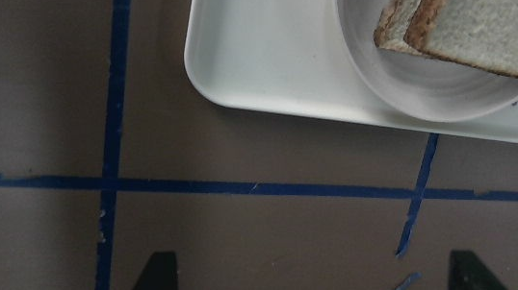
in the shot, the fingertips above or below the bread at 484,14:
Below.
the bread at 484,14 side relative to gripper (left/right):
Right.
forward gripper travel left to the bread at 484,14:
12.5 centimetres.
